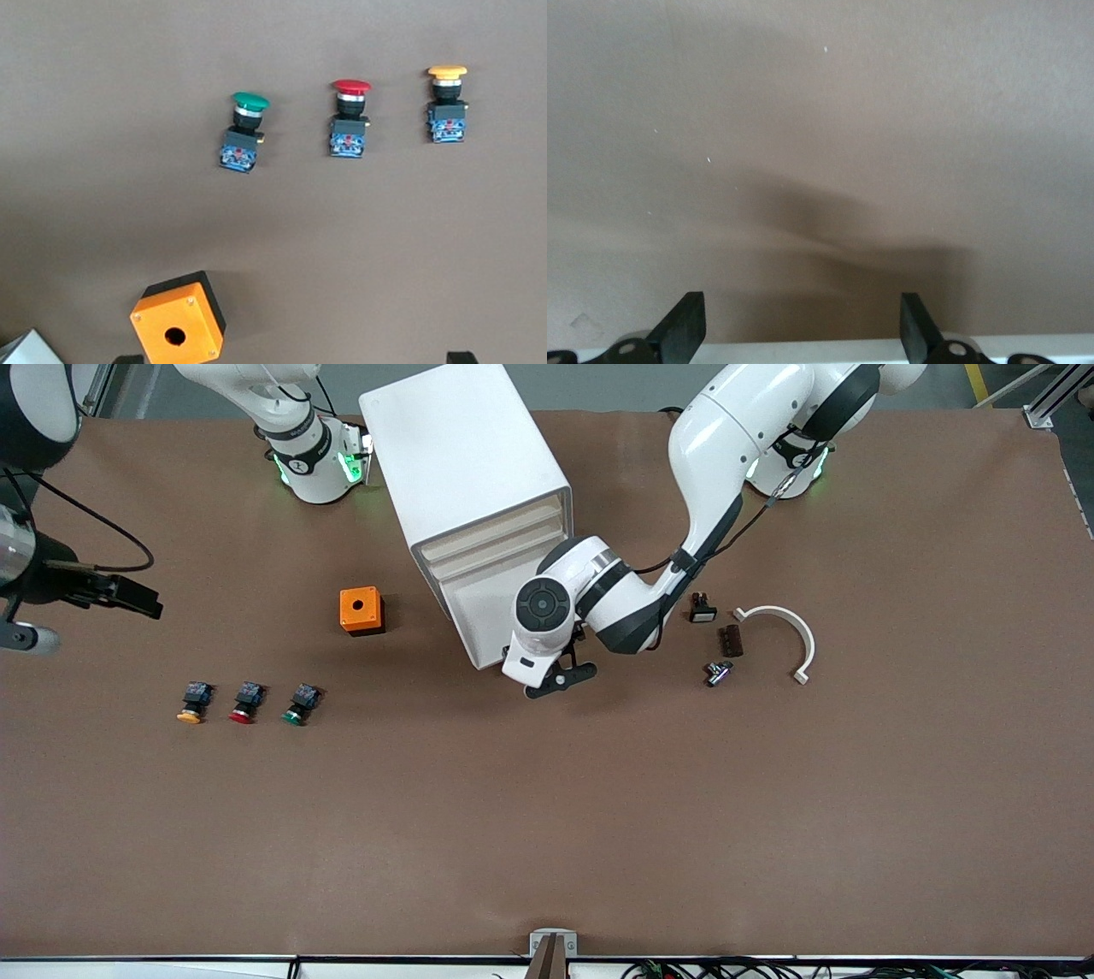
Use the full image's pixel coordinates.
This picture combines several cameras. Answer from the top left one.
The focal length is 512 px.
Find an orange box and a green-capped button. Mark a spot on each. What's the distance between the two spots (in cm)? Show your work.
Orange box: at (178, 323), depth ≈ 52.9 cm
Green-capped button: at (247, 128), depth ≈ 52.2 cm
Gap in the image plane ≈ 21.5 cm
Depth gap = 52.9 − 52.2 = 0.7 cm
Straight-line distance = √(gap in the image plane² + depth gap²) = √(21.5² + 0.7²) = 21.5 cm
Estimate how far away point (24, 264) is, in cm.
56.7
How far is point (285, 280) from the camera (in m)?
0.59
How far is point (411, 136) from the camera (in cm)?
55.8
